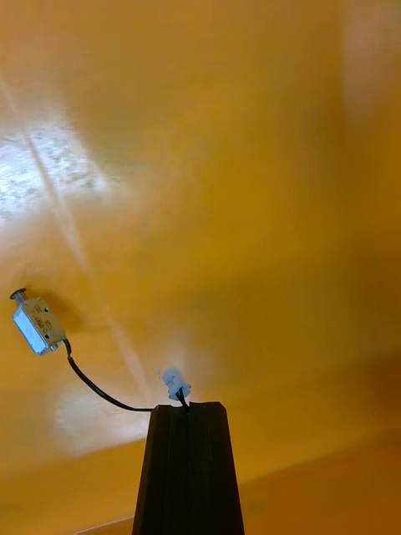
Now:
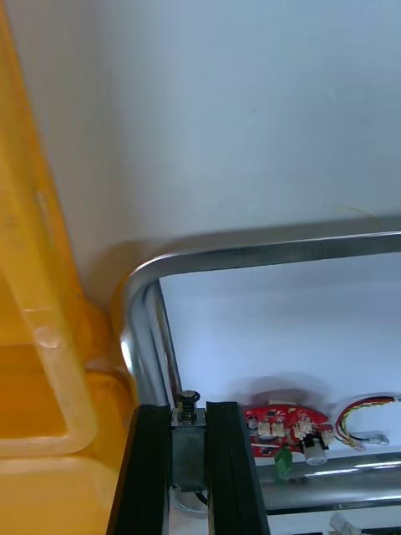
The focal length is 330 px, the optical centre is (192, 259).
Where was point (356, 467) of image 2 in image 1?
out of view
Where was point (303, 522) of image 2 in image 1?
out of view
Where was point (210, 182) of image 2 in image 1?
out of view
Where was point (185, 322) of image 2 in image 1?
out of view
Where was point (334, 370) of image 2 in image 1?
out of view
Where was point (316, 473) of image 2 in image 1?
out of view
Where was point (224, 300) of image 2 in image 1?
out of view
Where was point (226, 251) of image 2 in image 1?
out of view
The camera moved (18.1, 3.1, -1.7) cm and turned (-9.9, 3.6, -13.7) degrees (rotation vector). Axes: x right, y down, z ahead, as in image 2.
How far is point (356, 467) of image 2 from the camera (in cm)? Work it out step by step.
In image 1: out of view, so can't triangulate
Estimated depth ≈ 28.2 cm
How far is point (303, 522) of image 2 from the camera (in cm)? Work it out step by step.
In image 1: out of view, so can't triangulate
Estimated depth ≈ 35.2 cm
